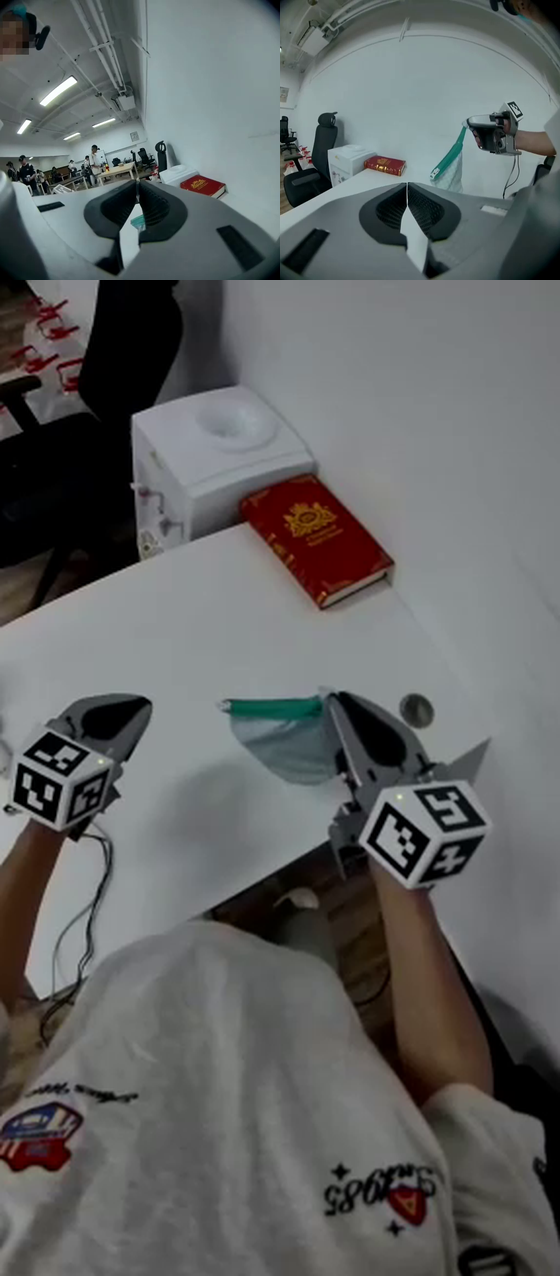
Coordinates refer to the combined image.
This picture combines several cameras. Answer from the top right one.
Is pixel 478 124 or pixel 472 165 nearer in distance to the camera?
pixel 478 124

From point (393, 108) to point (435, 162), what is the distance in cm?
56.6

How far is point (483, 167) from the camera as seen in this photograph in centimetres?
62.9

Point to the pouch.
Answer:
[454,165]

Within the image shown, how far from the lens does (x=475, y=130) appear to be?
22.7cm

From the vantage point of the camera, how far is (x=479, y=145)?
23.5cm

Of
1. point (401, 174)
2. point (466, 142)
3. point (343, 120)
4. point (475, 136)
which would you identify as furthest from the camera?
point (343, 120)

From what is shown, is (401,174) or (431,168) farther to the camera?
(431,168)

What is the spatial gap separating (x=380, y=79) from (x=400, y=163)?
0.80m

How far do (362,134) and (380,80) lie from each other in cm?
55.4

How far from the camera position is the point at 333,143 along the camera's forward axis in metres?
0.52

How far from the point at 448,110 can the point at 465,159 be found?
40.9 cm

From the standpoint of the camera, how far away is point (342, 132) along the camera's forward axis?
0.71m

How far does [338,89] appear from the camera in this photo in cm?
68.5

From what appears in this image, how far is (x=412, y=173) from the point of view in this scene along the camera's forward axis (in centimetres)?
59.7

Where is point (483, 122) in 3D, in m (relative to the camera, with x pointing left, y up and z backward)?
(-0.169, 0.045, -0.196)

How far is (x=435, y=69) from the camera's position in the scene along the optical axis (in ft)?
1.96

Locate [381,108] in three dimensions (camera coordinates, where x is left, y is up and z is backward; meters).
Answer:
(0.336, 0.284, -0.660)
